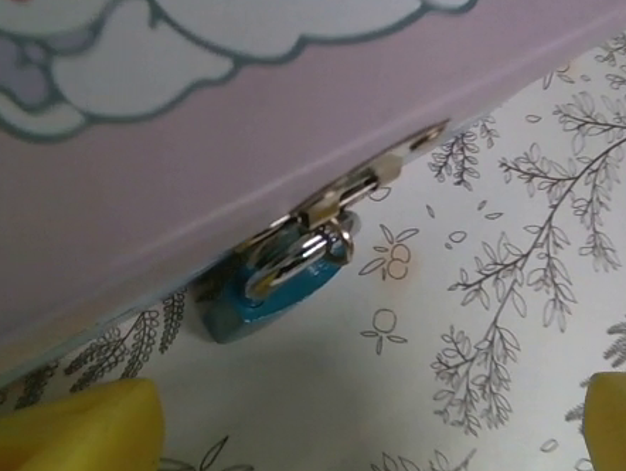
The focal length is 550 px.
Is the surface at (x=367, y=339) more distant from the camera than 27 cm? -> No.
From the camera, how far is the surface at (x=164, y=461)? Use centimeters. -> ~10.6 cm.
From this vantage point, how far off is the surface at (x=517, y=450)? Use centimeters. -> ~13.0 cm.
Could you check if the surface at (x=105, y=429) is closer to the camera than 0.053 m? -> No.
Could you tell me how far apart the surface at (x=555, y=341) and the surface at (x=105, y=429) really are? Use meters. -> ~0.111 m.
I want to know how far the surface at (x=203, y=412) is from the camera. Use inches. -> ~4.3 in.
